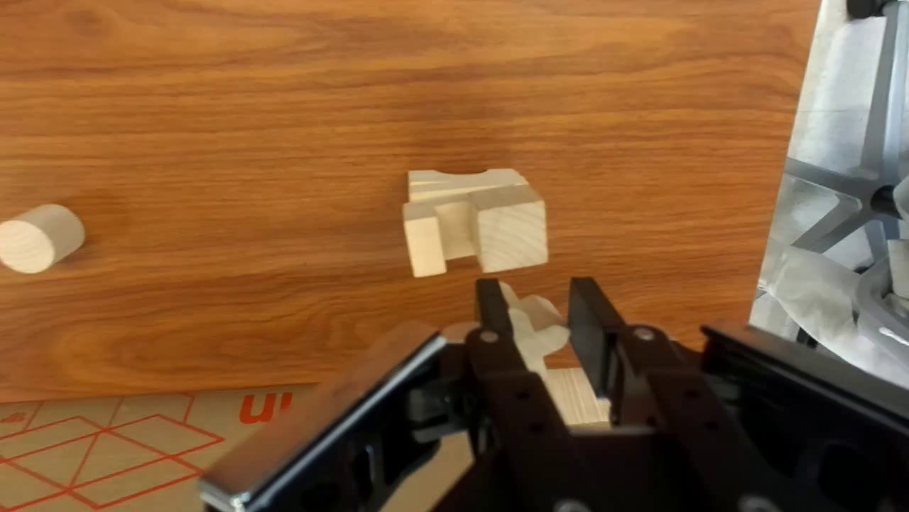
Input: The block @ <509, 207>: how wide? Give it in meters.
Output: 0.030 m.
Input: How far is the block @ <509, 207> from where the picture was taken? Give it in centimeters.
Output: 21.7 cm.
